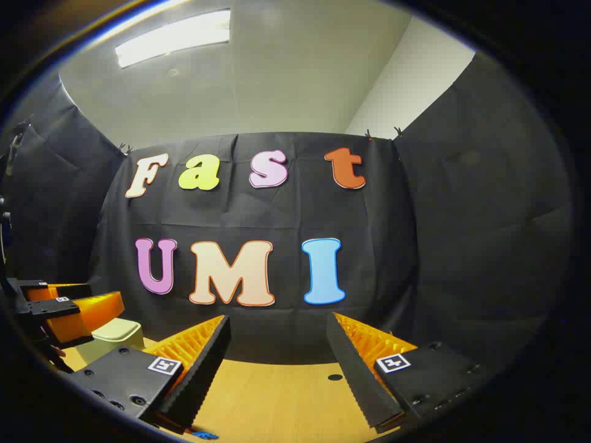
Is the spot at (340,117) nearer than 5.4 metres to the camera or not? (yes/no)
Yes.

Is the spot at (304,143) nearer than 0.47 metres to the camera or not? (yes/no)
No.

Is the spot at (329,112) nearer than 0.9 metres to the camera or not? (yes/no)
No.

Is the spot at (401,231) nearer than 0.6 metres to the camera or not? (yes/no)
No.

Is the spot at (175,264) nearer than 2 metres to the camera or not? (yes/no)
Yes.

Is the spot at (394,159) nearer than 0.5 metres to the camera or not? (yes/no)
No.

